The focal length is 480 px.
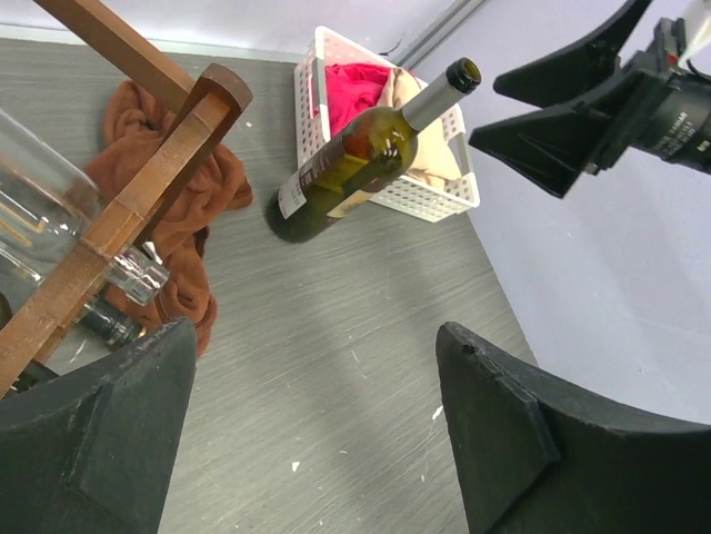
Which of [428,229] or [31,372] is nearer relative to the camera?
[31,372]

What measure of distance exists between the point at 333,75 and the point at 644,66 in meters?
0.456

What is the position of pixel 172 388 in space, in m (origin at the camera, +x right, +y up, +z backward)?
(-0.048, -0.032, -0.123)

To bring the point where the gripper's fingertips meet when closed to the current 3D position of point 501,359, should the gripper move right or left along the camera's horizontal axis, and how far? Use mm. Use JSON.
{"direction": "right", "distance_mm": 45}

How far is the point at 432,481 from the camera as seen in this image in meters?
0.605

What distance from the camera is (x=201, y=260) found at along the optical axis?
0.476m

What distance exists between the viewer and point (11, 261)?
0.864 feet

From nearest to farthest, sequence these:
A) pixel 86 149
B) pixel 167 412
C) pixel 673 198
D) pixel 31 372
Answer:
pixel 167 412
pixel 31 372
pixel 86 149
pixel 673 198

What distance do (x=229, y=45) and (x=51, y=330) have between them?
57.9 centimetres

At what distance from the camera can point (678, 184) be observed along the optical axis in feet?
2.260

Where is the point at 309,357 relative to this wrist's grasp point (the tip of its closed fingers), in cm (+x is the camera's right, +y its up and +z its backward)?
(-4.1, -8.6, -40.5)

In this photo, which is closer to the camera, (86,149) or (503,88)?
(503,88)

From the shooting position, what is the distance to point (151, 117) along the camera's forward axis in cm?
50.0

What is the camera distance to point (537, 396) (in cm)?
8.6

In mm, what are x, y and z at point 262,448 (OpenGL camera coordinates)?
(-94, -183, -477)

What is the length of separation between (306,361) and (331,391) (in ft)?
0.155

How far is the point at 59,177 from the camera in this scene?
27.6 cm

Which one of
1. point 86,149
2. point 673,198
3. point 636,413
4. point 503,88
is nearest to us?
point 636,413

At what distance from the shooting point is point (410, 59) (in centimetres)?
91.3

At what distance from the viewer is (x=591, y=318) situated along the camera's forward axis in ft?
2.636

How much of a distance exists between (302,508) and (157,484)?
0.418 meters

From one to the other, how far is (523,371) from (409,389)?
554 mm

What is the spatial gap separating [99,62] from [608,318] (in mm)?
800

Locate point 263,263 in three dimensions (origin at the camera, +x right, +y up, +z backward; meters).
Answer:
(-0.109, 0.005, -0.560)

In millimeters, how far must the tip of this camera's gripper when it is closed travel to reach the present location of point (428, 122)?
339

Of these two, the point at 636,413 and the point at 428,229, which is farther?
the point at 428,229

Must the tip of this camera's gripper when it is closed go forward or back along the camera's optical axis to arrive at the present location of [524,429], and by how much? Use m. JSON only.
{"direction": "back", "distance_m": 0.065}
